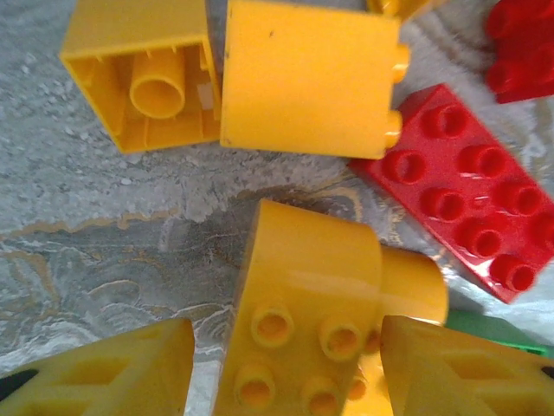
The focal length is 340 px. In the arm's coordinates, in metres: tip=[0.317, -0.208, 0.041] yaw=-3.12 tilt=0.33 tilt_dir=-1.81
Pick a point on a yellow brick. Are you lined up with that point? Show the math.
Yellow brick: at (303, 286)
Spot straight below the gripper: (286, 336)
Error right in the image ≈ 0.003 m
Error up in the image ≈ 0.019 m
Image right, in the arm's axes = (cos(yaw), sin(yaw)) = (cos(-3.12), sin(-3.12)) = (-1.000, -0.022)
Image up, in the arm's axes = (-sin(yaw), cos(yaw)) = (0.022, -1.000)
Move = error right * image right + error up * image up = 0.003 * (-1.000, -0.022) + 0.019 * (0.022, -1.000) = (-0.003, -0.019) m
Goal = tip + move = (0.317, -0.208) + (-0.003, -0.019) = (0.314, -0.227) m
Length of the move = sqrt((-0.003)^2 + (-0.019)^2) = 0.019 m
Lined up (within 0.02 m)? 0.019 < 0.02, so yes
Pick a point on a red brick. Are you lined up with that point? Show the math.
Red brick: at (463, 195)
Spot straight below the gripper: (286, 336)
Error right in the image ≈ 0.050 m
Error up in the image ≈ 0.038 m
Image right, in the arm's axes = (cos(yaw), sin(yaw)) = (cos(-3.12), sin(-3.12)) = (-1.000, -0.022)
Image up, in the arm's axes = (-sin(yaw), cos(yaw)) = (0.022, -1.000)
Move = error right * image right + error up * image up = 0.050 * (-1.000, -0.022) + 0.038 * (0.022, -1.000) = (-0.049, -0.039) m
Goal = tip + move = (0.317, -0.208) + (-0.049, -0.039) = (0.268, -0.247) m
Length of the move = sqrt((-0.049)^2 + (-0.039)^2) = 0.063 m
Lined up (within 0.02 m)? 0.063 >= 0.02, so no
